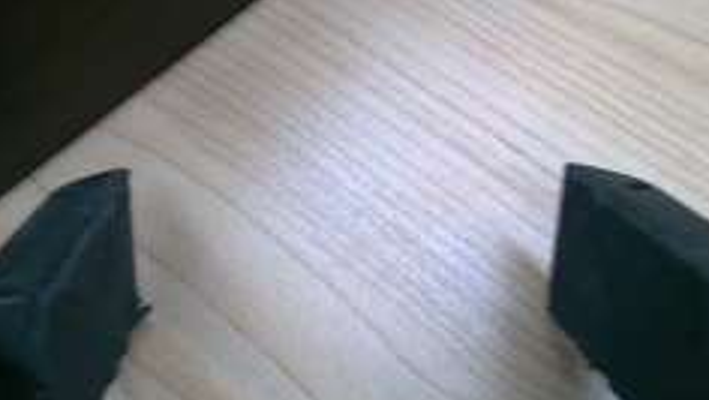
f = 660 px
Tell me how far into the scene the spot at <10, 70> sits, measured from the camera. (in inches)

3.6 in.

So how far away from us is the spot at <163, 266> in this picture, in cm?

10.7 cm.

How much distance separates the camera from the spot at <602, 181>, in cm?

8.6 cm.

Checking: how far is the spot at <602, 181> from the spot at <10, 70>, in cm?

8.4 cm.

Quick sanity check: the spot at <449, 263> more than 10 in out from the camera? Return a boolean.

False

